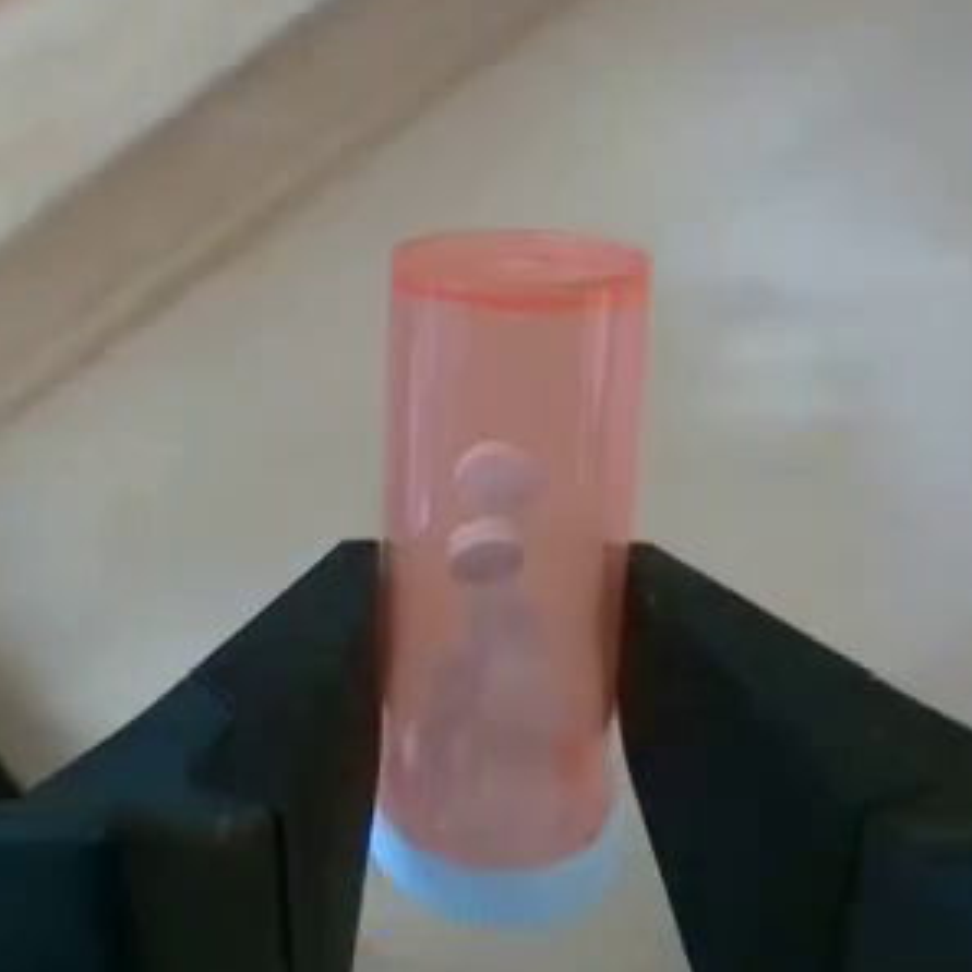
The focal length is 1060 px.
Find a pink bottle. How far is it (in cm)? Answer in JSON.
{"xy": [518, 306], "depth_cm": 9.0}
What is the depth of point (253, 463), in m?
0.168
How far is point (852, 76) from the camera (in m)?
0.151
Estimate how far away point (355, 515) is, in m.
0.168
